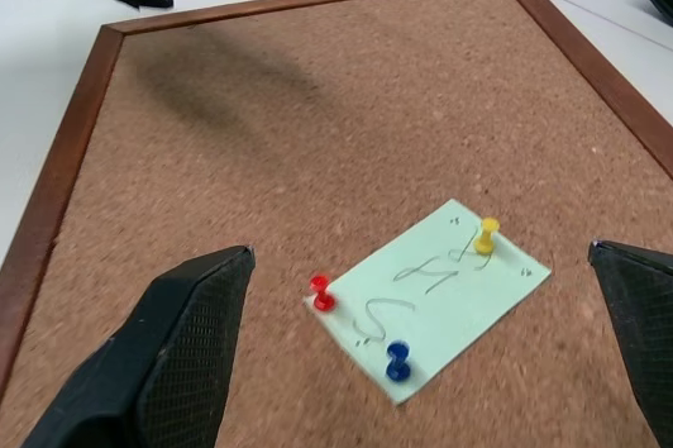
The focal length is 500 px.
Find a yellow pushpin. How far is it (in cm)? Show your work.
Pixel: (487, 236)
Edges: (480, 255), (492, 217)
Size in the image = √((492 − 480)² + (255 − 217)²) = 40 px
Actual size ≈ 1.6 cm
Depth = focal length × actual size / size in the image = 500 × 1.6 / 40 = 20.0 cm
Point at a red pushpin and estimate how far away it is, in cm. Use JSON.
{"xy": [319, 289], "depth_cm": 17.4}
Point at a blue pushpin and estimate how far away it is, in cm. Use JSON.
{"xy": [399, 357], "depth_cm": 15.1}
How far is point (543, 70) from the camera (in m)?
0.27
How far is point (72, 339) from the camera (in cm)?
17.7
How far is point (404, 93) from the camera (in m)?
0.26
